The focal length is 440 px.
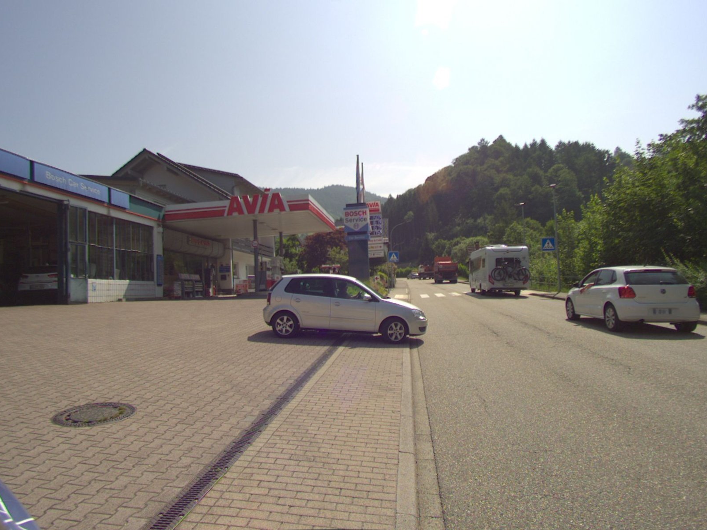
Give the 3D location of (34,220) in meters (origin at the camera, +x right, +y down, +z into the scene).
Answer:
(-15.38, -2.10, 20.70)

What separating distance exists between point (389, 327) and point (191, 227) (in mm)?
18534

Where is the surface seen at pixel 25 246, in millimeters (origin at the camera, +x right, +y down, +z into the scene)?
(-15291, -854, 20033)

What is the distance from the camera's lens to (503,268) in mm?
23116

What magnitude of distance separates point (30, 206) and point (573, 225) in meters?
30.2

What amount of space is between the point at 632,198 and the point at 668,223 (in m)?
1.85

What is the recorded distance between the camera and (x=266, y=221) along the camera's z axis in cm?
2443

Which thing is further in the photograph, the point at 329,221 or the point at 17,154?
the point at 329,221

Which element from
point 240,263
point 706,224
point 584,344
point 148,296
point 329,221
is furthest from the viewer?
point 240,263

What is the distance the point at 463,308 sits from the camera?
59.9 feet

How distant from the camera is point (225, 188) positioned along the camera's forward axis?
107 ft

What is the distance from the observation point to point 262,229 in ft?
88.2

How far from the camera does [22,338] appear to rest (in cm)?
805

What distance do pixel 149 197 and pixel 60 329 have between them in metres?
16.6

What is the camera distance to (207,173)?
32.8 meters

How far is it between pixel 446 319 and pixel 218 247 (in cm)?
1969

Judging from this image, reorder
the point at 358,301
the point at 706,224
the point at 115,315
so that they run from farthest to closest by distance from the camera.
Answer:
the point at 706,224 → the point at 115,315 → the point at 358,301

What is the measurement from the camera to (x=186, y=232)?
26.3 metres

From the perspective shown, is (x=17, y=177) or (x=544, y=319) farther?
(x=17, y=177)

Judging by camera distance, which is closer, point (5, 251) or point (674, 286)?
point (674, 286)

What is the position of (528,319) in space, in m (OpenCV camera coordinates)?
(4.94, 1.51, 12.69)

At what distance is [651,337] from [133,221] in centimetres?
2020

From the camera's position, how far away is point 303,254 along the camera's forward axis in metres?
55.8
